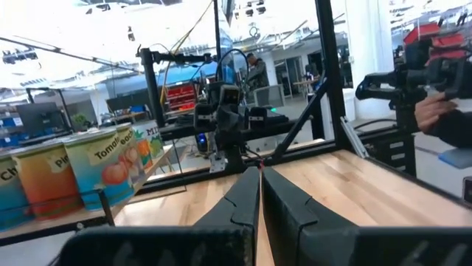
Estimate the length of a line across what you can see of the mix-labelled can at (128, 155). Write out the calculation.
True size ≈ 9.9 cm
Edge pixels: (120, 124), (136, 181)
Size in the image = sqrt((136 - 120)^2 + (181 - 124)^2) = 59 px
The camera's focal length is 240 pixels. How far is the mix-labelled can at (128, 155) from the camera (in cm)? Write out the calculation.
Depth = focal length * true size / size in the image = 240 * 9.9 / 59 = 40.3 cm
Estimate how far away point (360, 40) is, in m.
3.828
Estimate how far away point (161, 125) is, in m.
1.209
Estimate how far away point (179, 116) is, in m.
1.254
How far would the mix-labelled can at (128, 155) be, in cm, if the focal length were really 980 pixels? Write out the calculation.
Depth = focal length * true size / size in the image = 980 * 9.9 / 59 = 164.4 cm
